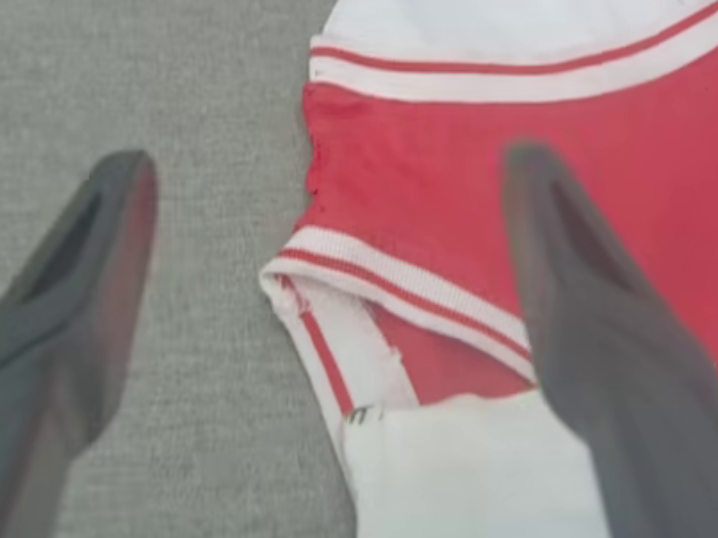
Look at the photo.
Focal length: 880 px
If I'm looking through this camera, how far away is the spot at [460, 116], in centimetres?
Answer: 27.4 centimetres
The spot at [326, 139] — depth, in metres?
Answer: 0.264 metres
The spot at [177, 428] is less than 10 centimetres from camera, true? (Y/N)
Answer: N
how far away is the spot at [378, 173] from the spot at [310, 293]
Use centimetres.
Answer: 4.6 centimetres
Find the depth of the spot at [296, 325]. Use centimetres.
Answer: 23.1 centimetres
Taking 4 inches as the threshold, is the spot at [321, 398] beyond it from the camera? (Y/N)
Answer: Y
